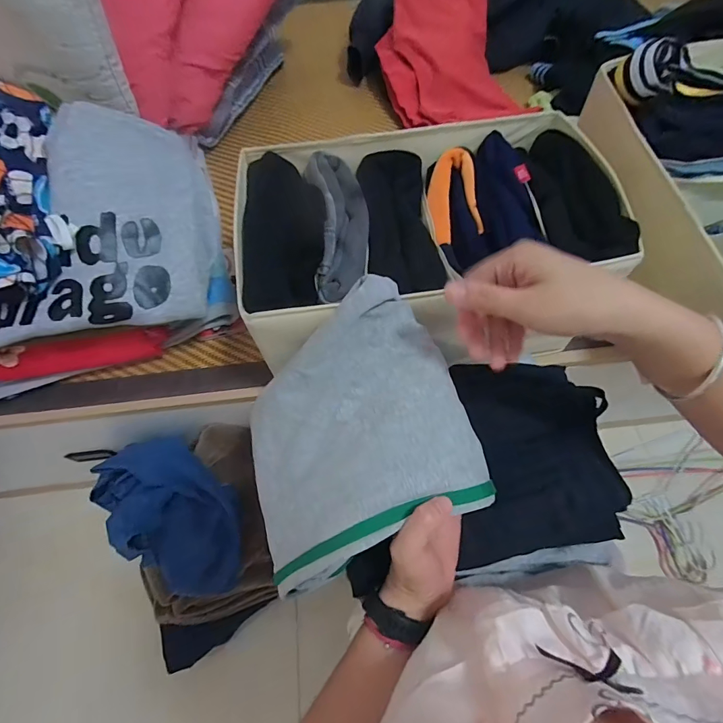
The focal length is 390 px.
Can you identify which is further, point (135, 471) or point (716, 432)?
point (135, 471)

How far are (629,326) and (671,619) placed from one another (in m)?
0.17

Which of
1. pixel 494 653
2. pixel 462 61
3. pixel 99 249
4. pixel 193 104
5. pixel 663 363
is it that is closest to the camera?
pixel 494 653

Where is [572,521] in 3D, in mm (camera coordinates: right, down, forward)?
(185, 140, 346)

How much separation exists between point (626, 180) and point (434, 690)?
21.61 inches

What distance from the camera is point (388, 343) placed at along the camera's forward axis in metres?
0.35

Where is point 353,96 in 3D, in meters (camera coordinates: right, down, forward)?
(-0.019, -0.589, 0.874)

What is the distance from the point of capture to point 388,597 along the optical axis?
0.30 m

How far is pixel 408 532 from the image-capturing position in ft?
0.92

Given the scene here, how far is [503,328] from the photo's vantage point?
313 mm

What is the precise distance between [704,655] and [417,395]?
0.22 m

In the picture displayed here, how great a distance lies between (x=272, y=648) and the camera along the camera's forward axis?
2.340ft

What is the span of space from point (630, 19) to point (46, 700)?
1.93 meters

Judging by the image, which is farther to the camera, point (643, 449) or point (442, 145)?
point (643, 449)

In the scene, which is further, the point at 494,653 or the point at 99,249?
the point at 99,249

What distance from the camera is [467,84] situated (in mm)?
752

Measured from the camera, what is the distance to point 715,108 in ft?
1.65

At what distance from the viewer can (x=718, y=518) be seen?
71.4cm

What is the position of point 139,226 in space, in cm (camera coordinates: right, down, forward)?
(-25.0, -15.3, 44.5)

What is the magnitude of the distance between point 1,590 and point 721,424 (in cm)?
124.7

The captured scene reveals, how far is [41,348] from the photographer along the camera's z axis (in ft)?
1.70

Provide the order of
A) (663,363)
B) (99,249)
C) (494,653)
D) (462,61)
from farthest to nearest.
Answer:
(462,61), (99,249), (663,363), (494,653)

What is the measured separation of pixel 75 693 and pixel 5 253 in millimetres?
1084
